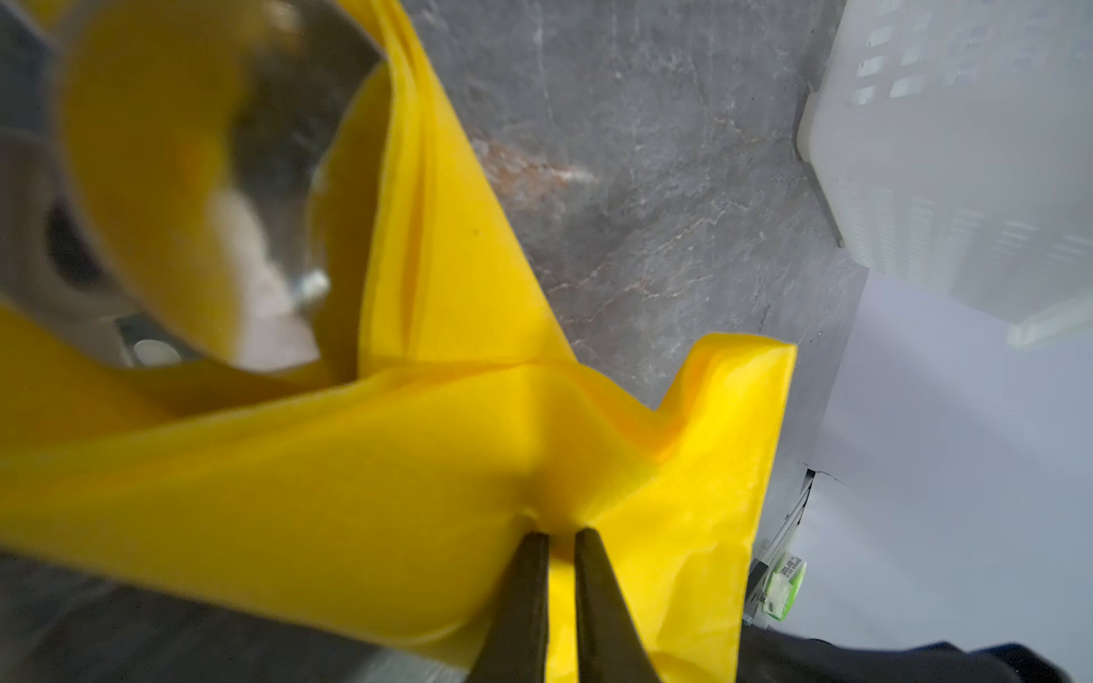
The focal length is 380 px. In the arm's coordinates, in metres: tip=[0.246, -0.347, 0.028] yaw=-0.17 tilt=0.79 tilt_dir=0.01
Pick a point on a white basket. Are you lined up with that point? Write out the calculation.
White basket: pixel (946, 148)
Where the gripper would land if lowered vertically: (515, 527)
Offset right in the image: about 0.148 m
Offset up in the image: about 0.092 m
Image right, in the arm's axes = (cos(yaw), sin(yaw)) = (cos(-0.17), sin(-0.17)) = (0.986, -0.169)
Image up, in the arm's axes = (-sin(yaw), cos(yaw)) = (0.169, 0.986)
Move = offset right * image right + offset up * image up = 0.148 * (0.986, -0.169) + 0.092 * (0.169, 0.986) = (0.161, 0.066) m
Goal = tip + move = (0.246, -0.347) + (0.161, 0.066) = (0.407, -0.281) m
Distance to move = sqrt(0.161^2 + 0.066^2) = 0.174 m
Lined up (within 0.02 m)? 0.174 >= 0.02, so no
